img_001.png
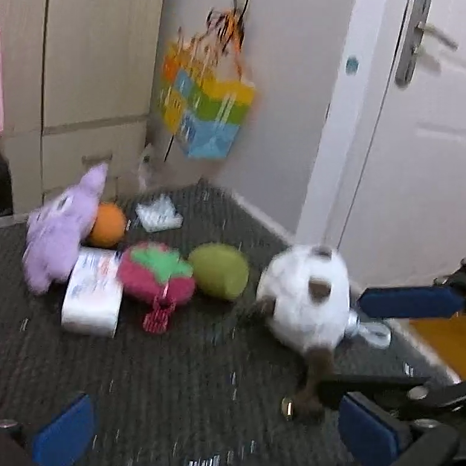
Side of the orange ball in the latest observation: left.
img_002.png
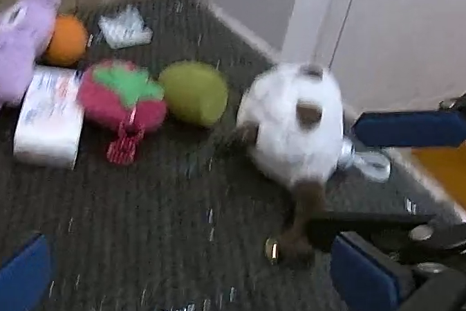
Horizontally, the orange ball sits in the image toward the left.
